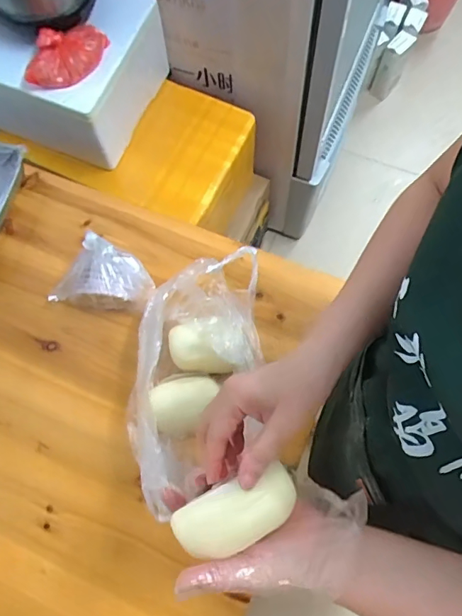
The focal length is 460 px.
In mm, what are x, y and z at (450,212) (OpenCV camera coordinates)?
(143, -62, 298)

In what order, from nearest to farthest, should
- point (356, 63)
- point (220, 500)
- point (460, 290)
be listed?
point (460, 290) → point (220, 500) → point (356, 63)

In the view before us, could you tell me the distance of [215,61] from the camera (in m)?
0.88

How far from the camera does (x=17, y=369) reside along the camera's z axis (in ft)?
2.05

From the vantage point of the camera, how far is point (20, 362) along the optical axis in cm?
62.8

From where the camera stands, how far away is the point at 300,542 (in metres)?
0.36

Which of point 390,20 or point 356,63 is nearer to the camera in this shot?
point 356,63

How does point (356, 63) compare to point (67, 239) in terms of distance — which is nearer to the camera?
point (67, 239)

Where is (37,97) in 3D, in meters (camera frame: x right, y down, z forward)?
(-0.314, -0.343, 0.743)

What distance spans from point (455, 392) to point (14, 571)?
55.2cm

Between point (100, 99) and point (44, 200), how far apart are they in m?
0.22

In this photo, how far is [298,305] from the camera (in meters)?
0.65

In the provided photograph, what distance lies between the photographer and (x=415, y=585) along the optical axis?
0.33 meters

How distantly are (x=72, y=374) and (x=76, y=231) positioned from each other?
0.722 feet

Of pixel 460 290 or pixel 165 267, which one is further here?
pixel 165 267

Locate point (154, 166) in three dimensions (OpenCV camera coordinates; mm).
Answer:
(-153, -283, 911)

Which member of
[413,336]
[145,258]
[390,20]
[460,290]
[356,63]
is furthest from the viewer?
[390,20]

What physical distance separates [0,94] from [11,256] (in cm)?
31.3

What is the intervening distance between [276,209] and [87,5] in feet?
2.63

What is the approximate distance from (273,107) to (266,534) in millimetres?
937

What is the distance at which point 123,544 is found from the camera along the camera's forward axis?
563mm

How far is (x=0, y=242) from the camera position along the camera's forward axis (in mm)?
686

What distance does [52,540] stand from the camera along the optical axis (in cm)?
56.2
